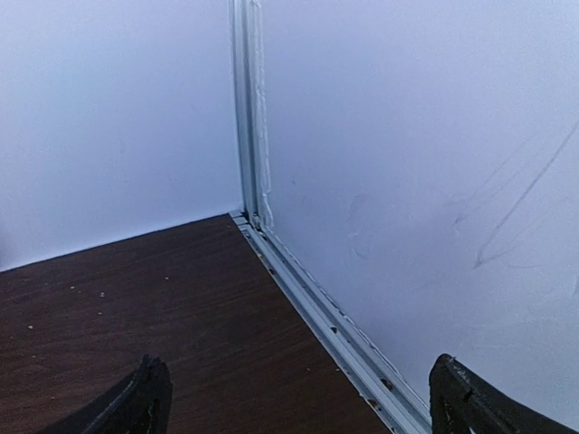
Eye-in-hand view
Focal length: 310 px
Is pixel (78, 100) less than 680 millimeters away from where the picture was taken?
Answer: yes
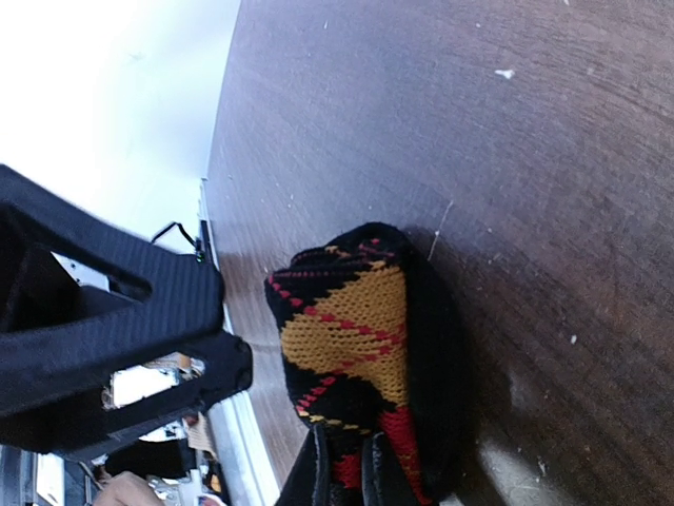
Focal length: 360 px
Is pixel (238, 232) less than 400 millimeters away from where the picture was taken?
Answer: yes
